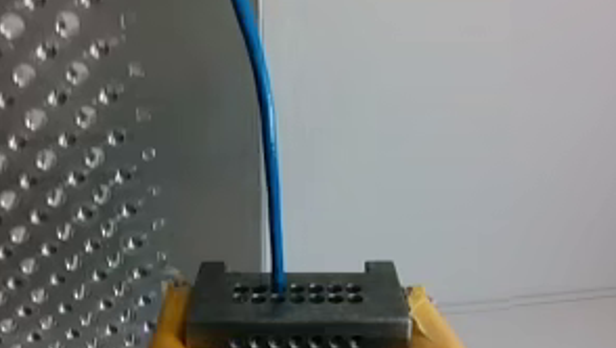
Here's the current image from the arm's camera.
more distant of the spot at pixel 225,93 / the spot at pixel 30,290: The spot at pixel 30,290
the spot at pixel 529,332 distance from lens: 46.6 in
measured depth of the spot at pixel 556,338: 46.5 in
the spot at pixel 258,269 camera range: 12.7 in
depth of the spot at pixel 225,325: 4.4 in
